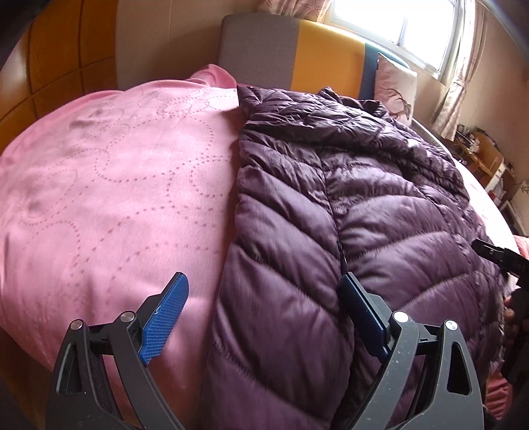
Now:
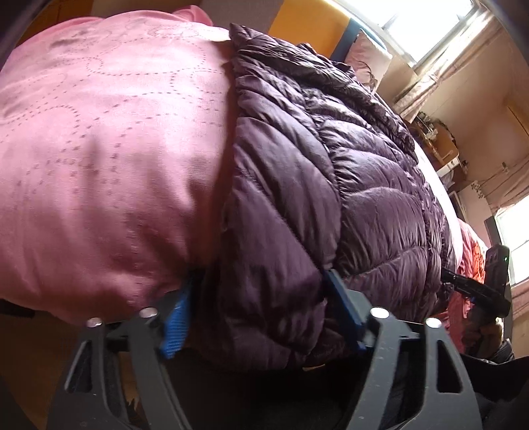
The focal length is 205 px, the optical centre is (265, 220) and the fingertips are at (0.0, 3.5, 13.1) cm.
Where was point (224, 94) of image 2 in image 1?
[225, 198]
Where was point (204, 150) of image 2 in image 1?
[195, 290]
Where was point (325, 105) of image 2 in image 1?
[350, 181]
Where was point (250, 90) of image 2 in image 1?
[249, 195]
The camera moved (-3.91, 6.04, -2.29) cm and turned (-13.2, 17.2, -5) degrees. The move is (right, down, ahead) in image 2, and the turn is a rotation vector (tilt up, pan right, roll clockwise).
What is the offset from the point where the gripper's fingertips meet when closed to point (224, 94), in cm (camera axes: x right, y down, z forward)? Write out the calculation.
Match in image 1: (225, 198)
Lens distortion: too large to triangulate
Depth by eye ≈ 16.8 cm
Right of the camera ≈ -4.0 cm
Down from the camera ≈ -12.2 cm
Offset = (right, down, depth) - fingertips = (-4.0, -12.2, 16.8) - (0.0, 3.5, 13.1) = (-4.0, -15.7, 3.7) cm
Is that point where the fingertips would close? no
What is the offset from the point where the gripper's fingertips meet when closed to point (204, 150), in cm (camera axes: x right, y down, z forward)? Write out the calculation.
Match in image 1: (195, 290)
Lens distortion: too large to triangulate
Depth by eye ≈ 12.6 cm
Right of the camera ≈ -4.1 cm
Down from the camera ≈ -4.7 cm
Offset = (right, down, depth) - fingertips = (-4.1, -4.7, 12.6) - (0.0, 3.5, 13.1) = (-4.1, -8.2, -0.5) cm
Is that point where the fingertips would close? no
